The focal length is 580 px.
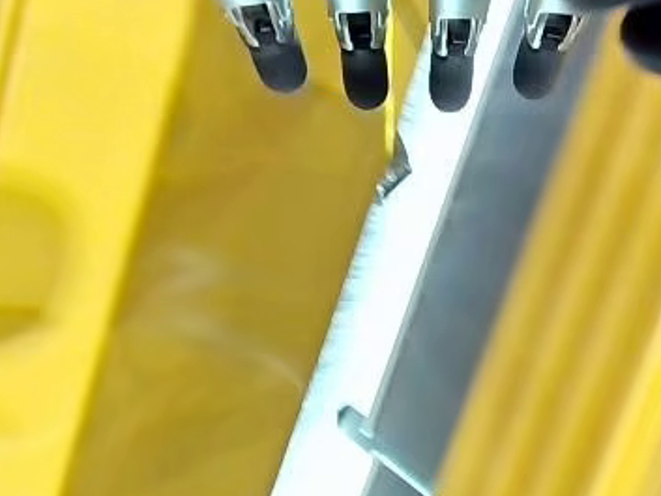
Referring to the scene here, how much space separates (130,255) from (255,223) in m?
0.141

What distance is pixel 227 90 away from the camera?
589 millimetres

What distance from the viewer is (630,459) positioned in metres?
0.177

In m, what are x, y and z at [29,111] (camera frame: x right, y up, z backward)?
(-0.233, 0.108, -0.495)

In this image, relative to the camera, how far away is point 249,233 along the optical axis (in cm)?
68.6

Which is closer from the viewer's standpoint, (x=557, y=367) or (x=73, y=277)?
(x=557, y=367)

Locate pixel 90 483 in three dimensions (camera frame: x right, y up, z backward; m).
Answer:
(-0.258, -0.258, -0.690)

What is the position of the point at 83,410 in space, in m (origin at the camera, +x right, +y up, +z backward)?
(-0.248, -0.166, -0.643)

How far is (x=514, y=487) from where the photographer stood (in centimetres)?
19.6

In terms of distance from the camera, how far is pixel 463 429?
0.721 feet

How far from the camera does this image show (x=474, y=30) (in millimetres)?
126

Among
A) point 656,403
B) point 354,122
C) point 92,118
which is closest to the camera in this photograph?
point 656,403

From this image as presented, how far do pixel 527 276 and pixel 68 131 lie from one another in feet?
1.444

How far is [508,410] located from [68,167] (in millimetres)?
451

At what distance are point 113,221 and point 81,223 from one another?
27 millimetres

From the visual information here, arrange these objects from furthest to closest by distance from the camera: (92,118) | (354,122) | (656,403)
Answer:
(354,122), (92,118), (656,403)

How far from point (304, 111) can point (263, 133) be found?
0.059 metres

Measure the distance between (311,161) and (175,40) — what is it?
0.218 m

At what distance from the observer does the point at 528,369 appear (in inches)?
7.74

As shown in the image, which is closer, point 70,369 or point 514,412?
point 514,412

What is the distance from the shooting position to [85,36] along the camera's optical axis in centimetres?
49.3

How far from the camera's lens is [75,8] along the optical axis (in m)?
0.481

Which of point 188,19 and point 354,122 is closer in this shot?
point 188,19
